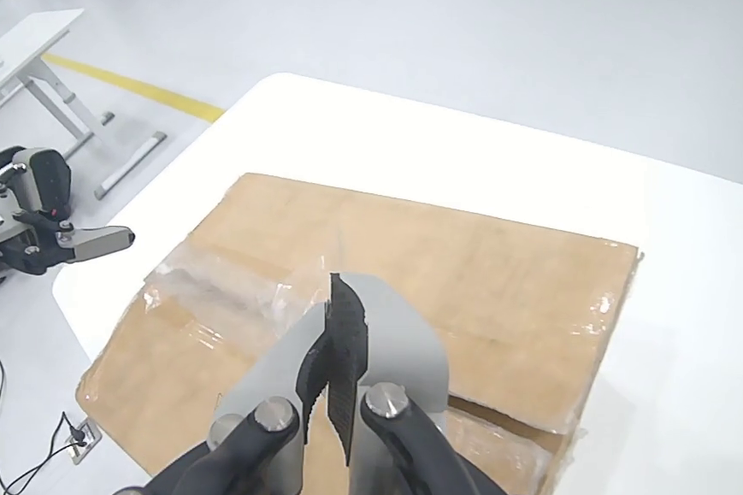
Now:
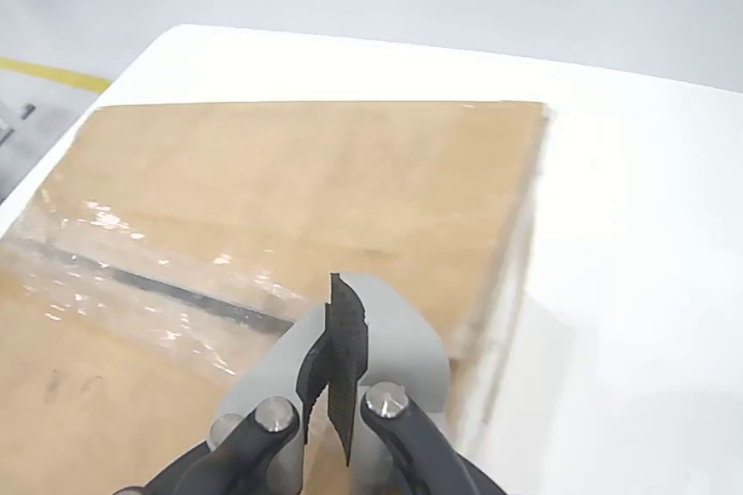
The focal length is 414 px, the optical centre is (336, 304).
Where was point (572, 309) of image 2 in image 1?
[632, 383]
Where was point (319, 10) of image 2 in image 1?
[389, 46]
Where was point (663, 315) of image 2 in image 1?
[712, 398]
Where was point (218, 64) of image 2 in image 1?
[313, 114]
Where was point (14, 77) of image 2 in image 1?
[97, 85]
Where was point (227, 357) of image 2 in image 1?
hidden
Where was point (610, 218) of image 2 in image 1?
[671, 304]
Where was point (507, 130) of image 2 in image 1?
[605, 260]
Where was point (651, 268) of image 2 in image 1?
[705, 355]
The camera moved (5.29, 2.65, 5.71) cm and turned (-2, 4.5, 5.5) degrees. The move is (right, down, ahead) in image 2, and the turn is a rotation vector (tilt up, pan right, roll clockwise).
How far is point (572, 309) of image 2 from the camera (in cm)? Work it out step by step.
Same point in image 1: (632, 383)
Lens distortion: too large to triangulate
Estimated depth ≈ 28.0 cm
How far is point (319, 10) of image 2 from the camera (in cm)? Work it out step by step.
Same point in image 1: (389, 46)
Lens distortion: too large to triangulate
Estimated depth ≈ 173.5 cm
